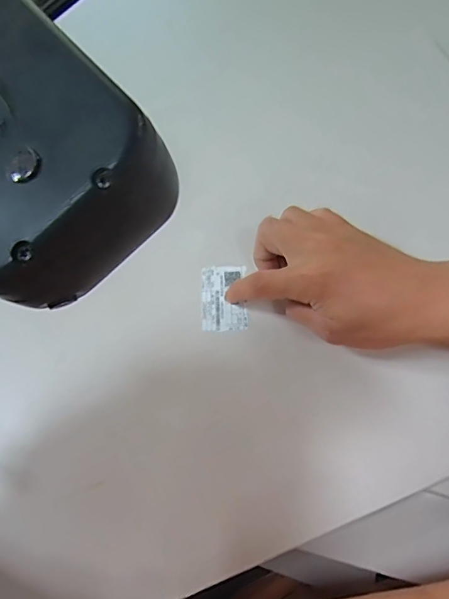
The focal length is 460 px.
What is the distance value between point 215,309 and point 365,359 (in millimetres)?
126

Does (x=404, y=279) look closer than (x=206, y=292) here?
Yes

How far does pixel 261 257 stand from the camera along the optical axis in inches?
14.52

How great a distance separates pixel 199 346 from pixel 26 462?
0.501ft

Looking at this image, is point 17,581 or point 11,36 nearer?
point 11,36

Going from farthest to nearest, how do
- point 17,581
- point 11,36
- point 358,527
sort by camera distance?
point 358,527 → point 17,581 → point 11,36

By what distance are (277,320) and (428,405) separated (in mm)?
132

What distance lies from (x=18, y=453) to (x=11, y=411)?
32 millimetres

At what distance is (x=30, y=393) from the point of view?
1.169 feet

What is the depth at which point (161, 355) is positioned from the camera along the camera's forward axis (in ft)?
1.21

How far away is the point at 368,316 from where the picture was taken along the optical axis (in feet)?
1.01

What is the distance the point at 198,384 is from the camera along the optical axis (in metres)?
0.36

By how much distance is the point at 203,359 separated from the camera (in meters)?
0.37

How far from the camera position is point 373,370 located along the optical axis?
0.36 m

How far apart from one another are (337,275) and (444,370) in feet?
0.42

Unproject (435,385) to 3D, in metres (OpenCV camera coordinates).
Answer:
(0.164, 0.067, 0.357)

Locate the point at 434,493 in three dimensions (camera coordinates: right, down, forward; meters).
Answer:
(0.161, 0.148, 0.352)

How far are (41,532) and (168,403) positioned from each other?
122 millimetres

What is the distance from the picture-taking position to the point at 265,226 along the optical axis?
0.35 metres

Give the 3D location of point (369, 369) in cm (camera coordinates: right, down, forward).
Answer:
(11.4, 5.5, 36.2)

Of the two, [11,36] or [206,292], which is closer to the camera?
[11,36]

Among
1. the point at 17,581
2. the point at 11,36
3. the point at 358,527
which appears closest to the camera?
the point at 11,36

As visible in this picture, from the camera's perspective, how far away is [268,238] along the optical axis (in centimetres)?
35.3
